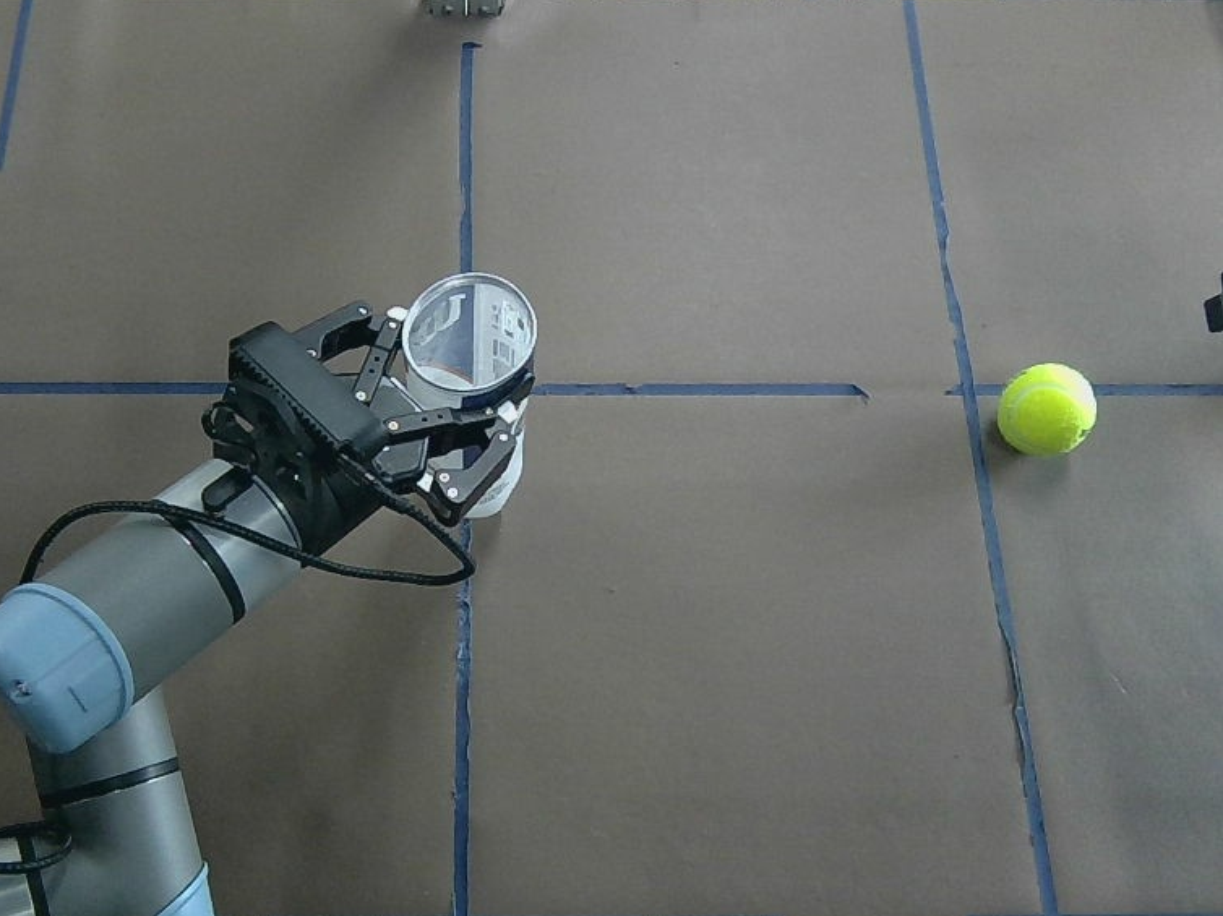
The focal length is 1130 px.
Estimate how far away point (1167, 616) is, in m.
0.833
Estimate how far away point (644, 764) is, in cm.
79.4
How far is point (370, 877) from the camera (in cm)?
76.5
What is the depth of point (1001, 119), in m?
0.990
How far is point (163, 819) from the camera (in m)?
0.607
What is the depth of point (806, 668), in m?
0.819
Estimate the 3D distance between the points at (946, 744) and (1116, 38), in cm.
68.6
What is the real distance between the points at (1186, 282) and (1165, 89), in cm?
20.3
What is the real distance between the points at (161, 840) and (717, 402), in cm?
53.0
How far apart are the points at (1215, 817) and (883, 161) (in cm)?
57.6
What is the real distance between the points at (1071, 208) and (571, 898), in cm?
71.1
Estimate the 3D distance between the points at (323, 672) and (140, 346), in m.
0.308
